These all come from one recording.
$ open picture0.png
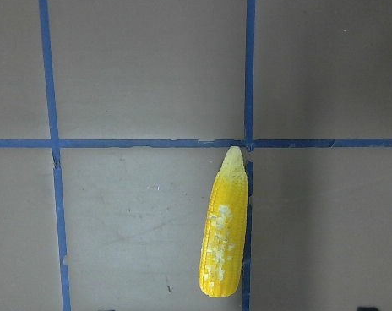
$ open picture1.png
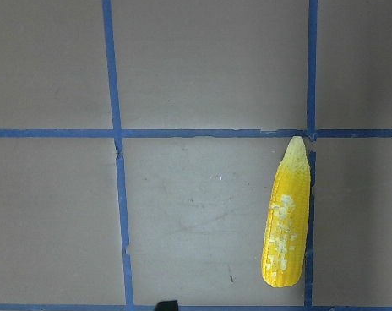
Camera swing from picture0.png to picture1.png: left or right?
Left
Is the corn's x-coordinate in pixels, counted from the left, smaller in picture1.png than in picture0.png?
No
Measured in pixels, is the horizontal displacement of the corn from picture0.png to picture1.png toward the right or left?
Right
